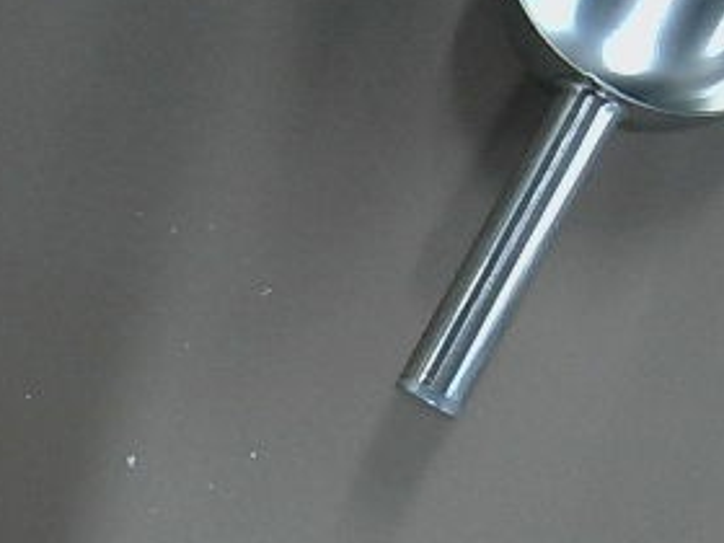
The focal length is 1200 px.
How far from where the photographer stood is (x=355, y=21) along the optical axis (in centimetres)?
36.8

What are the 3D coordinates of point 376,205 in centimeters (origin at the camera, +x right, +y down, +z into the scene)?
(0.4, -2.0, 36.7)

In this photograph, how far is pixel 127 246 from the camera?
14.19 inches

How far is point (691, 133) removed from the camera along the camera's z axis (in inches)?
14.82

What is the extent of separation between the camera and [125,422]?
14.12 inches

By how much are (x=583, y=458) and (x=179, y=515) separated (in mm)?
125

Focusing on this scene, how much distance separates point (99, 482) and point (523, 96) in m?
0.174

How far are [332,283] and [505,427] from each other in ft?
0.228

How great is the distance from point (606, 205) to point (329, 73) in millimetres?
93

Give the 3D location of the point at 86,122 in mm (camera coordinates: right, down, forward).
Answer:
(-83, -45, 360)

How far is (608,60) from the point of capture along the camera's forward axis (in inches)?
13.74

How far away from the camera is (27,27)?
36.0 cm

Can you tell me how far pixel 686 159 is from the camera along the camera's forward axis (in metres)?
0.376

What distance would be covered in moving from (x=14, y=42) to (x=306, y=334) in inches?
4.89

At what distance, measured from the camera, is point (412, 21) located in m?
0.370

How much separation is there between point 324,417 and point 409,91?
0.335ft

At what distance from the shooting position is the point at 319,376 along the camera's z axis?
36.4cm

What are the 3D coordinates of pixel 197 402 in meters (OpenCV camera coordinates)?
(-0.050, 0.040, 0.361)
